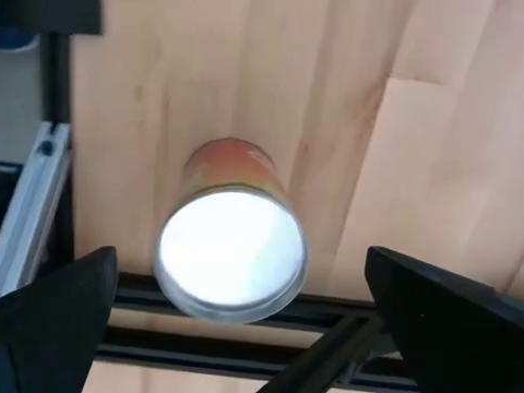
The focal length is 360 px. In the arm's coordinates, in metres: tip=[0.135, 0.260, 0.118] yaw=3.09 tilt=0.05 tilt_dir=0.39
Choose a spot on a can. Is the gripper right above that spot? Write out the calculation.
Can: pixel (231, 252)
Spot straight below the gripper: (242, 212)
Gap right in the image ≈ -0.003 m
Gap up in the image ≈ -0.018 m
Image right, in the arm's axes = (cos(yaw), sin(yaw)) = (cos(3.09), sin(3.09)) = (-0.999, 0.052)
Image up, in the arm's axes = (-sin(yaw), cos(yaw)) = (-0.052, -0.999)
Move = gap right × image right + gap up × image up = -0.003 × (-0.999, 0.052) + (-0.018) × (-0.052, -0.999) = (0.004, 0.018) m
New position = tip + move = (0.135, 0.260) + (0.004, 0.018) = (0.139, 0.278) m
Length of the move = √(0.004² + 0.018²) = 0.018 m
Lined up (within 0.02 m)? 0.018 < 0.02, so yes
